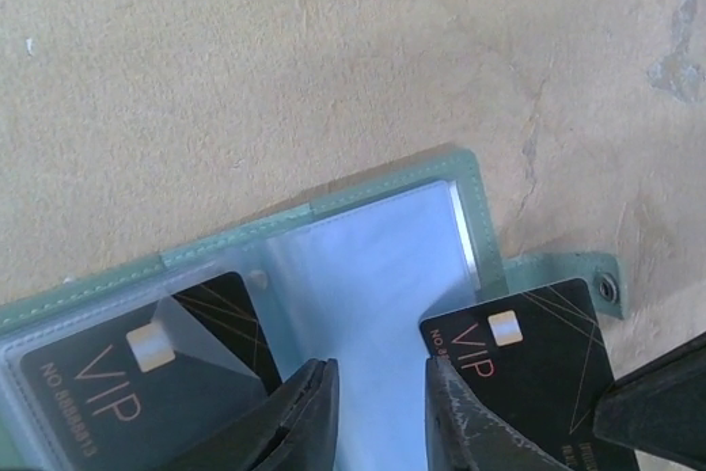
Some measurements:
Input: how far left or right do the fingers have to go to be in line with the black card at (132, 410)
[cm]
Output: Left 6.1 cm
